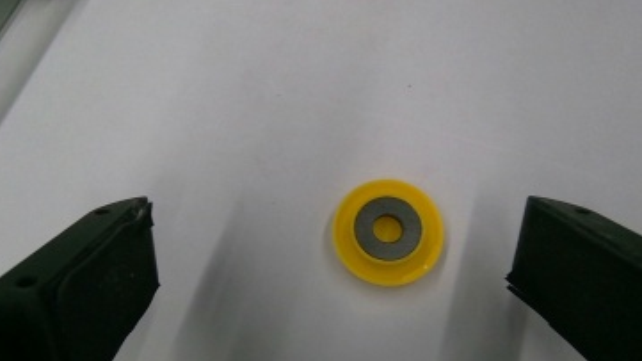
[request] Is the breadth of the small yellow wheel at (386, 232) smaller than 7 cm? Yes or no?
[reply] Yes
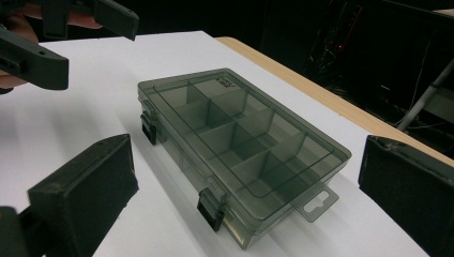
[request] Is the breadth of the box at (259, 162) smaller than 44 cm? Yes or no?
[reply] Yes
